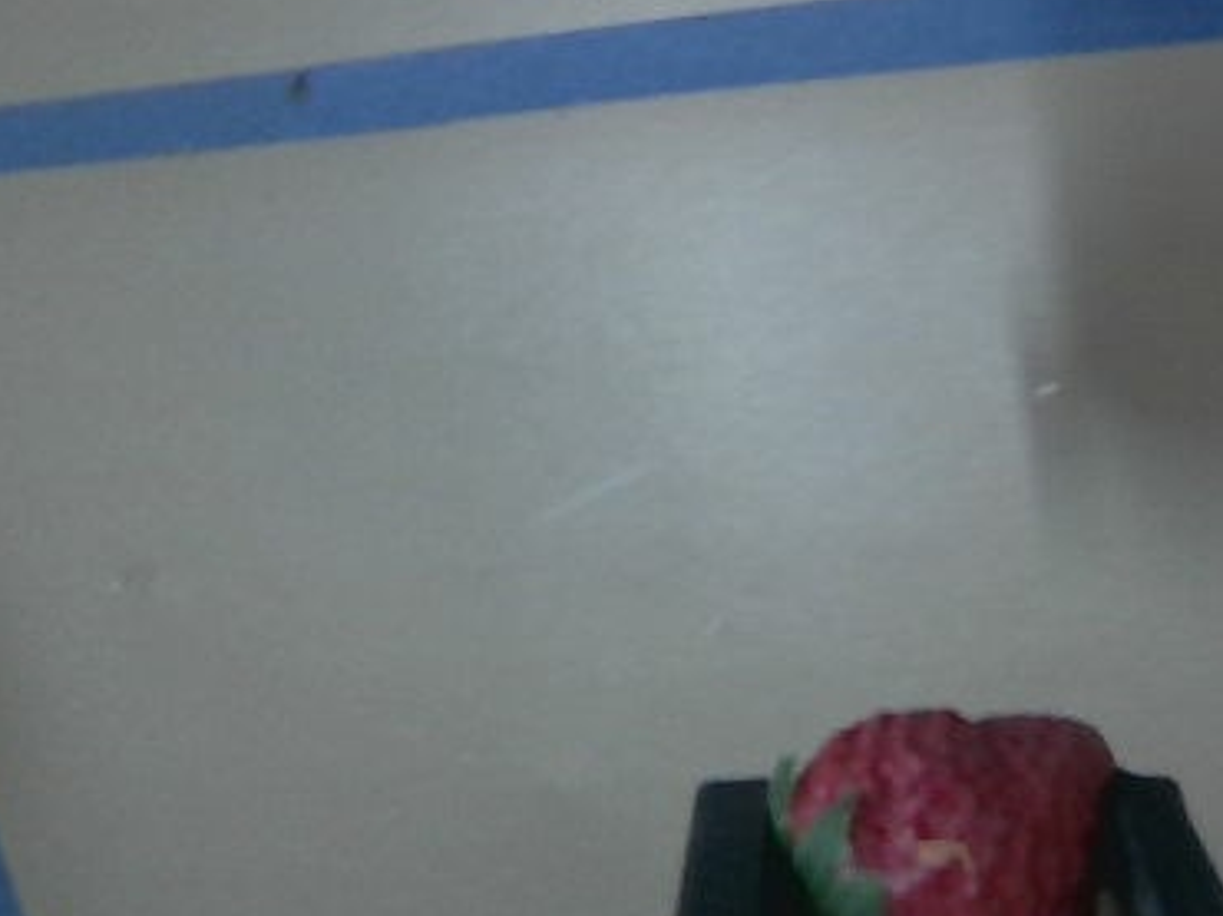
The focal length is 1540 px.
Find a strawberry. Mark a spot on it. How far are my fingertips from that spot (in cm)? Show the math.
Where the fingertips would meet: pixel (934, 875), depth: about 16.0 cm
Strawberry: pixel (940, 831), depth: about 14.1 cm
Forward = object depth - fingertip depth = 14.1 - 16.0 = -1.9 cm
Right of the fingertips: about -0.1 cm
Down from the fingertips: about -1.1 cm
Distance = sqrt(forward^2 + right^2 + down^2) = sqrt((-1.9)^2 + (-0.1)^2 + (-1.1)^2) = 2.2 cm
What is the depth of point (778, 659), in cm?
22.2
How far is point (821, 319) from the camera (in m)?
0.20
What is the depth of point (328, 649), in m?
0.24
